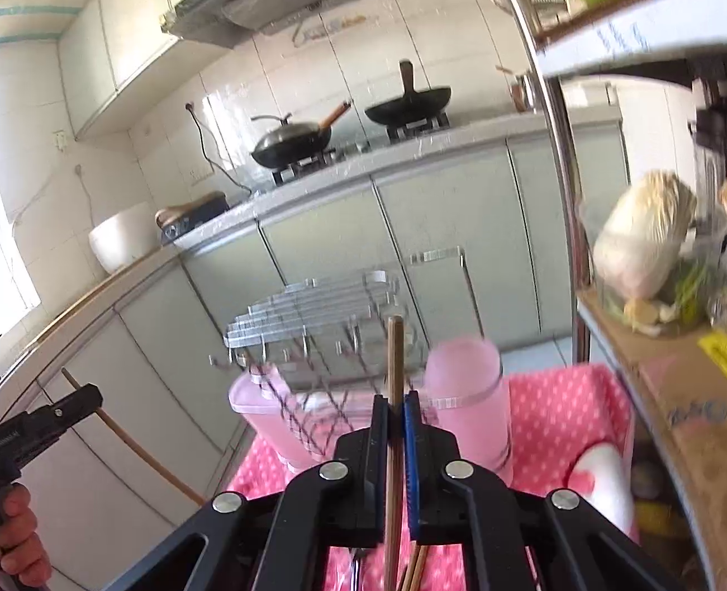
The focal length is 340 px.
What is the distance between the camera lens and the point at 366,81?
1287 millimetres

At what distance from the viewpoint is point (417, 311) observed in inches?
44.25

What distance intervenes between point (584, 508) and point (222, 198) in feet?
4.792

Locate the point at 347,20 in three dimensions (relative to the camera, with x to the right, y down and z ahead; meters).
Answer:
(-0.103, -1.208, 1.158)

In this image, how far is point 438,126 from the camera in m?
1.023

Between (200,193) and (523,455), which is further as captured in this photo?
(200,193)

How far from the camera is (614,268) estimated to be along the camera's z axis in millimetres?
344

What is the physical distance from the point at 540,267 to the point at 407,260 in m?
0.424

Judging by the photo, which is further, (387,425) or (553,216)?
(553,216)

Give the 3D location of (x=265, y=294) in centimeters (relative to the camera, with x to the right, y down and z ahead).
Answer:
(-34.9, -0.4, 118.9)

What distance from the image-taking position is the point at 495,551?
4.7cm

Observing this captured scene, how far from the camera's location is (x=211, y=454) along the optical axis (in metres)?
1.062

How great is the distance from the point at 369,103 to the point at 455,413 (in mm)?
1429

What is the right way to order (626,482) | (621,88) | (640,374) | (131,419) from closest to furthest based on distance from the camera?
(626,482) → (640,374) → (621,88) → (131,419)

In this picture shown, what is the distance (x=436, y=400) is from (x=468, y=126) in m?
0.825

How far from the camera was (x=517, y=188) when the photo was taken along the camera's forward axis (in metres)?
0.878

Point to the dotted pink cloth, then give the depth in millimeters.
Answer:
(554, 421), 331 millimeters

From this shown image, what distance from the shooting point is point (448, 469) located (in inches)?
2.96
